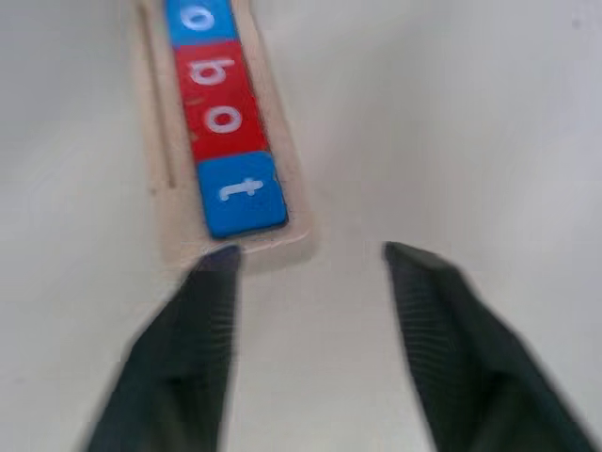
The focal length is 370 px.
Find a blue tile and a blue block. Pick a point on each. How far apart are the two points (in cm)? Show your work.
Blue tile: pixel (243, 201), depth ≈ 13.5 cm
Blue block: pixel (195, 21), depth ≈ 16.3 cm
Offset across the image ≈ 8.6 cm
Depth offset = 16.3 − 13.5 = 2.8 cm
Distance = √(offset across the image² + depth offset²) = √(8.6² + 2.8²) = 9.0 cm
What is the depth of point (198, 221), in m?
0.138
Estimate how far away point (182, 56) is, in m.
0.156
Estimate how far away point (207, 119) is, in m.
0.146
